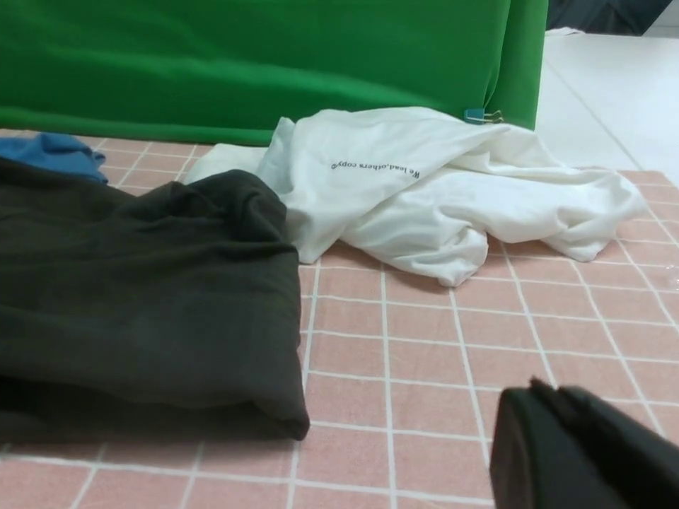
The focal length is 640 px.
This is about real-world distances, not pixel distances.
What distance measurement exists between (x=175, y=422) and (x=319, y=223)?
19.0 cm

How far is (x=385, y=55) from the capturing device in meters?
0.634

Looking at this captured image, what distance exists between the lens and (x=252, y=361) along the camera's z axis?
32.9cm

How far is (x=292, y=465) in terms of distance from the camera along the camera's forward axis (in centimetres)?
31.7

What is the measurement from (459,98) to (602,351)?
1.058 feet

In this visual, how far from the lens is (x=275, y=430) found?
0.329 metres

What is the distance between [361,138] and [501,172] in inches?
4.73

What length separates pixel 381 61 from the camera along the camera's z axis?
2.088 feet

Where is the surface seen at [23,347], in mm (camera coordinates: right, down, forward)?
(-159, 47, 317)

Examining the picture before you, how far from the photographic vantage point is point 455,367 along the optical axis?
0.389 meters

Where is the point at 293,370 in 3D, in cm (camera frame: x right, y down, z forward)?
(-2.4, 6.1, 33.6)

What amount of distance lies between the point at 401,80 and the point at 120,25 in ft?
0.931

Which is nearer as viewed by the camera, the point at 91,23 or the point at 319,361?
the point at 319,361

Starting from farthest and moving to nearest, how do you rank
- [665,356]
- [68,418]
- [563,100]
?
1. [563,100]
2. [665,356]
3. [68,418]

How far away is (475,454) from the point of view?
1.086 ft

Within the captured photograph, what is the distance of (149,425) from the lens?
1.086ft

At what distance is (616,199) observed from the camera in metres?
0.534

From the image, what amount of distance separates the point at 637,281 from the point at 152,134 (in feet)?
1.588

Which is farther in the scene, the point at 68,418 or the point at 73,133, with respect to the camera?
the point at 73,133

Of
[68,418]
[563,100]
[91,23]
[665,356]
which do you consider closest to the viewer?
[68,418]

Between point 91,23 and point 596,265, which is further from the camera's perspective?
point 91,23

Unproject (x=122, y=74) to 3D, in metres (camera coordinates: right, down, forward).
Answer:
(-0.223, -0.185, 0.654)
